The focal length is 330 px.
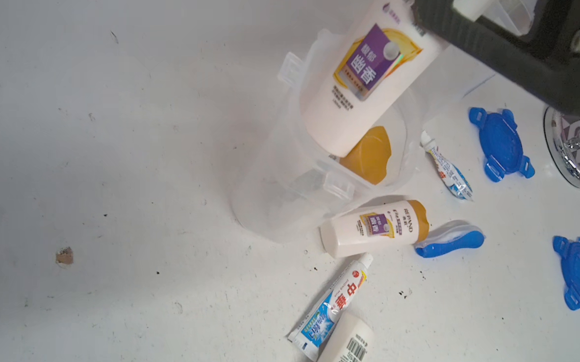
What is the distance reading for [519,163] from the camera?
1.549 ft

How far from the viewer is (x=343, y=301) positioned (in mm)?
276

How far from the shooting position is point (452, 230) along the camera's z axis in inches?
14.48

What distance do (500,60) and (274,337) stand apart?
224 mm

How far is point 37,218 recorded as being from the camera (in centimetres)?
22.0

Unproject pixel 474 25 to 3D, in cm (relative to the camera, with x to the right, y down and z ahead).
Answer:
(7.7, -5.9, 14.3)

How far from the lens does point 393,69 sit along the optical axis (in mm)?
156

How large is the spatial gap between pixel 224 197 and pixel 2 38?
0.587 ft

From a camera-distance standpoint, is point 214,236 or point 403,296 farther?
point 403,296

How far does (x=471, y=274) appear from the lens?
1.214 feet

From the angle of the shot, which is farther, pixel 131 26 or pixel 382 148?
pixel 131 26

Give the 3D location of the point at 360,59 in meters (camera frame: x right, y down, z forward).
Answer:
(0.033, -0.051, 0.159)

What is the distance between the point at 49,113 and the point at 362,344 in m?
0.28

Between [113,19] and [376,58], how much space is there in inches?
9.25

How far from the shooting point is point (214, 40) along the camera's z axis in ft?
1.07

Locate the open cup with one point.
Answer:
(264, 200)

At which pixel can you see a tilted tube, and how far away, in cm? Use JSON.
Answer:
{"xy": [370, 67], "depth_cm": 15.8}

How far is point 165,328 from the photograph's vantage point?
22.5 centimetres

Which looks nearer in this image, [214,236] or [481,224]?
[214,236]
